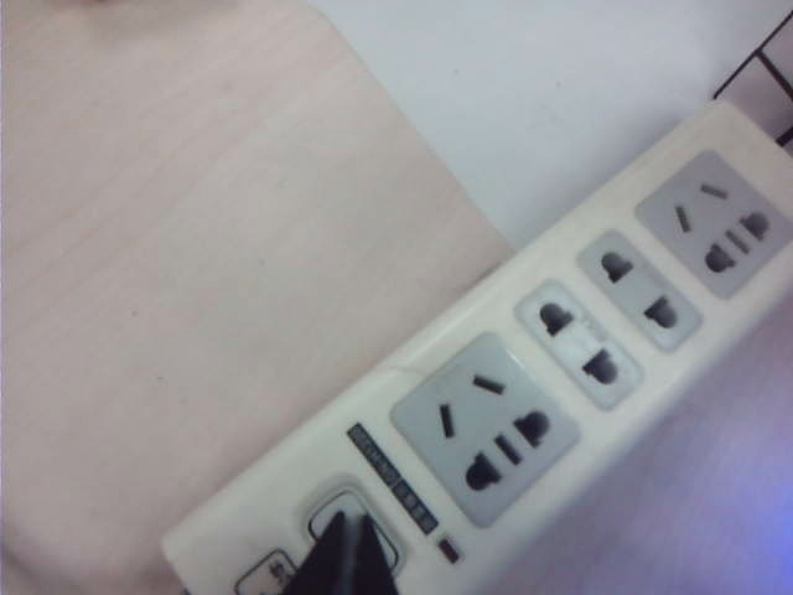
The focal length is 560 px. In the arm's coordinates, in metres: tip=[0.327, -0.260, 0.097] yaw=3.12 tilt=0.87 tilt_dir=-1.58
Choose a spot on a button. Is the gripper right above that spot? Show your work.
Button: at (345, 502)
Going straight down, the gripper lands at: (372, 521)
Offset right in the picture ≈ -0.004 m
Offset up in the picture ≈ 0.004 m
Picture right, in the arm's axes = (cos(yaw), sin(yaw)) = (cos(3.12), sin(3.12)) = (-1.000, 0.022)
Picture up, in the arm's axes = (-sin(yaw), cos(yaw)) = (-0.022, -1.000)
Move = offset right · picture right + offset up · picture up = -0.004 · (-1.000, 0.022) + 0.004 · (-0.022, -1.000) = (0.004, -0.004) m
New position = tip + move = (0.327, -0.260) + (0.004, -0.004) = (0.331, -0.264) m
Length of the move = √(0.004² + (-0.004)²) = 0.006 m
Lined up (within 0.02 m)? 0.006 < 0.02, so yes
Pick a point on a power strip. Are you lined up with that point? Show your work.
Power strip: at (475, 434)
Going straight down, the gripper lands at: (372, 521)
Offset right in the picture ≈ 0.026 m
Offset up in the picture ≈ 0.020 m
Picture right, in the arm's axes = (cos(yaw), sin(yaw)) = (cos(3.12), sin(3.12)) = (-1.000, 0.022)
Picture up, in the arm's axes = (-sin(yaw), cos(yaw)) = (-0.022, -1.000)
Move = offset right · picture right + offset up · picture up = 0.026 · (-1.000, 0.022) + 0.020 · (-0.022, -1.000) = (-0.026, -0.019) m
New position = tip + move = (0.327, -0.260) + (-0.026, -0.019) = (0.301, -0.279) m
Length of the move = √((-0.026)² + (-0.019)²) = 0.032 m
Lined up (within 0.02 m)? 0.032 ≥ 0.02, so no
